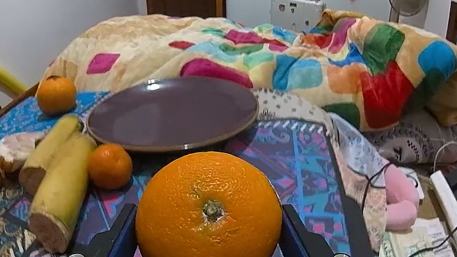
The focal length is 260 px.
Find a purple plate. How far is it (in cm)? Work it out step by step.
Pixel: (182, 113)
Opposite edges: (87, 124), (258, 104)
Apparent size = sqrt((258 - 87)^2 + (124 - 104)^2) = 172 px
Real size ≈ 18.9 cm
Depth = focal length * real size / apparent size = 260 * 18.9 / 172 = 28.6 cm
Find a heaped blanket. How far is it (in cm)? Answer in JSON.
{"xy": [365, 69], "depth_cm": 51.5}
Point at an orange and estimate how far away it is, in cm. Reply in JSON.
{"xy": [208, 220], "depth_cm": 9.1}
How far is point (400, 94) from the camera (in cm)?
42.5
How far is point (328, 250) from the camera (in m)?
0.079
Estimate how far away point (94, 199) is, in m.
0.193
